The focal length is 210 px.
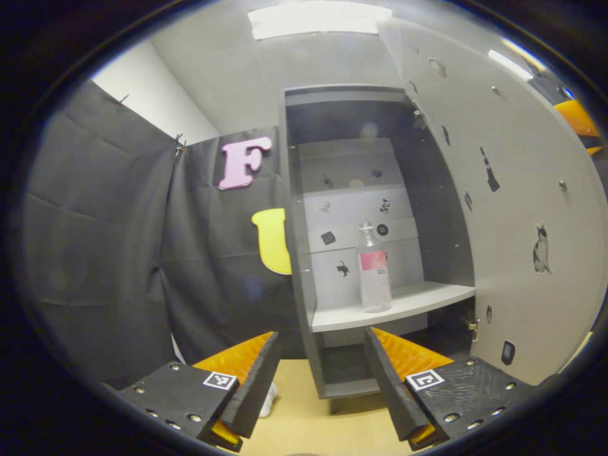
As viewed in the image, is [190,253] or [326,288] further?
[190,253]

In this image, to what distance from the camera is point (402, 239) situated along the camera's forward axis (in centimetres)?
62.4

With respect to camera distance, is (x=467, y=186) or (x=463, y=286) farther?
(x=463, y=286)

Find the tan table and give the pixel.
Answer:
(310, 430)

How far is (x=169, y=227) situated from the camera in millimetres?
904

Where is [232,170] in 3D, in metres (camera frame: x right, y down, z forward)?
(-0.394, -0.349, 1.011)

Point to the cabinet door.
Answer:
(520, 209)

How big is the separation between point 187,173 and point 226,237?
0.54 m

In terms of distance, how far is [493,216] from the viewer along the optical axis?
243 millimetres

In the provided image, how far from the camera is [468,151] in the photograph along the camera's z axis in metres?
0.27

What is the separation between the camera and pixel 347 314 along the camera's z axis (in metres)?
0.39

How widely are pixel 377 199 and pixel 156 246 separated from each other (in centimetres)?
105.4

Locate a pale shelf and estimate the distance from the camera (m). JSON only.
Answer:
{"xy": [406, 304], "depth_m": 0.370}

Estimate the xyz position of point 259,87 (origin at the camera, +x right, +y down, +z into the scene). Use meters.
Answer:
(-0.558, -1.810, 1.738)

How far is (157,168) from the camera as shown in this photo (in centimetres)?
90.6

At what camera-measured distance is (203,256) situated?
87.3 cm

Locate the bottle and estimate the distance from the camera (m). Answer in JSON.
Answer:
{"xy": [373, 268], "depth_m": 0.373}

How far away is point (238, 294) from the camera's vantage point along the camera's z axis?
0.83 m

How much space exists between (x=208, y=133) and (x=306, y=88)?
2.32 metres

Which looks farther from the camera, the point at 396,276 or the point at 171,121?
the point at 171,121

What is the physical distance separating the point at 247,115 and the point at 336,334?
280.8cm
